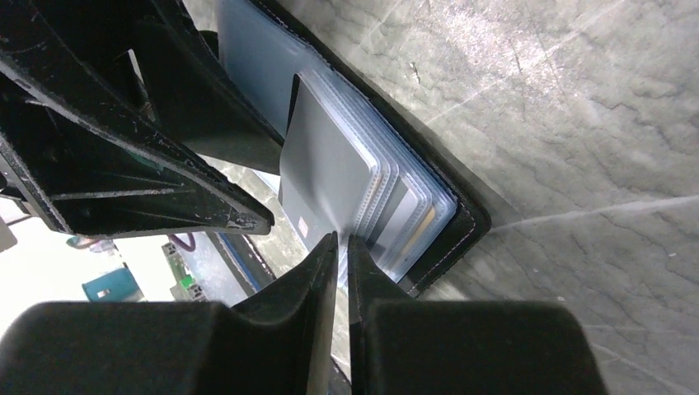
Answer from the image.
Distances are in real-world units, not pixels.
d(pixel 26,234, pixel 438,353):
3600 millimeters
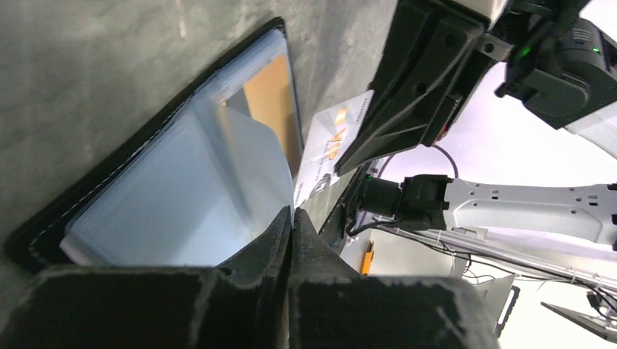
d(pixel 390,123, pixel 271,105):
101 millimeters
